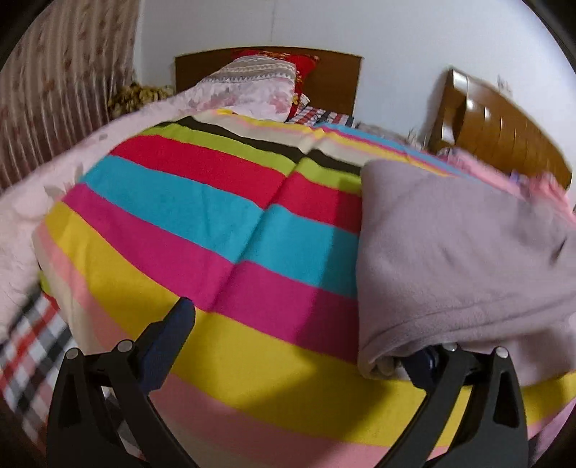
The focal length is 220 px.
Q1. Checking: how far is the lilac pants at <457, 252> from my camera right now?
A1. 122 millimetres

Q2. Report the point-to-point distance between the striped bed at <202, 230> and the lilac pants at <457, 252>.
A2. 196 millimetres

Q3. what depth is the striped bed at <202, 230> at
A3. 172 millimetres

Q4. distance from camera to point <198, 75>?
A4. 1366 millimetres

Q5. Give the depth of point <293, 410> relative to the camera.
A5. 85 millimetres

